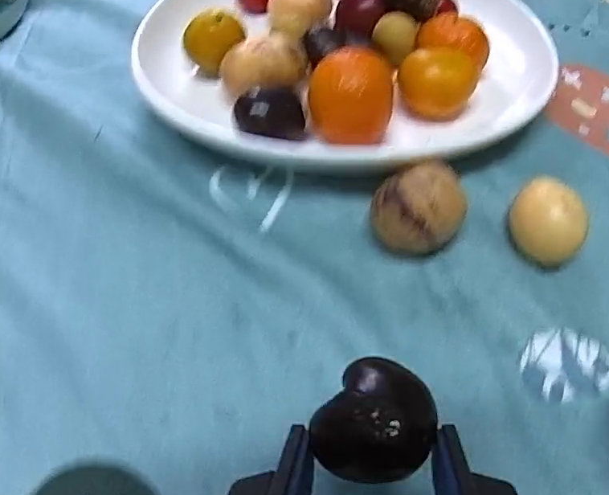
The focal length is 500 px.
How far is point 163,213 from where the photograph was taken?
0.757 ft

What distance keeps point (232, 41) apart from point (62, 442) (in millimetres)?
216

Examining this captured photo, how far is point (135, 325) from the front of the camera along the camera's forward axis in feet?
0.655

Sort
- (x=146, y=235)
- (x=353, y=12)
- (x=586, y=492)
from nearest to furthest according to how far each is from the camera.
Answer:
1. (x=586, y=492)
2. (x=146, y=235)
3. (x=353, y=12)

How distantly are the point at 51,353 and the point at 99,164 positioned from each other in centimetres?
10.5

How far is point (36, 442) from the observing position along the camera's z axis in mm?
169

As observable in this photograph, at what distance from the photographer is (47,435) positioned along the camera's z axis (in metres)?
0.171

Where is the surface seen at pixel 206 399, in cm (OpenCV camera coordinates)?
(-3.9, 5.7, 18.1)

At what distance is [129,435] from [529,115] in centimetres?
22.8

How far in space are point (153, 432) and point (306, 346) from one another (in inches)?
2.74

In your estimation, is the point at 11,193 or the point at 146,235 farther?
the point at 11,193

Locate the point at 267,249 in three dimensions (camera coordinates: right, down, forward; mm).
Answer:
(-16, 1, 217)

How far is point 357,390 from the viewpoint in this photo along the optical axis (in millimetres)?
111

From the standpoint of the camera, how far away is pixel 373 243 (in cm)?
21.9

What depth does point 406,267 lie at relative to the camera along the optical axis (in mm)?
211

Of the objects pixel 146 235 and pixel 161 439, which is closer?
pixel 161 439

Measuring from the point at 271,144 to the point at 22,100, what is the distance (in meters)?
0.206

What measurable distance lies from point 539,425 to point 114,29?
381 millimetres

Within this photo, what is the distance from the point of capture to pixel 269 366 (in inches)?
7.40

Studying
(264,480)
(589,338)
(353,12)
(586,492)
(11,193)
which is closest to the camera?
(264,480)

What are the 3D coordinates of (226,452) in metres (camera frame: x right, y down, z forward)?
(-0.030, 0.074, 0.169)

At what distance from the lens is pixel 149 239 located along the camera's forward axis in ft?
0.734

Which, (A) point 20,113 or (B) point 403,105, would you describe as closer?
(B) point 403,105
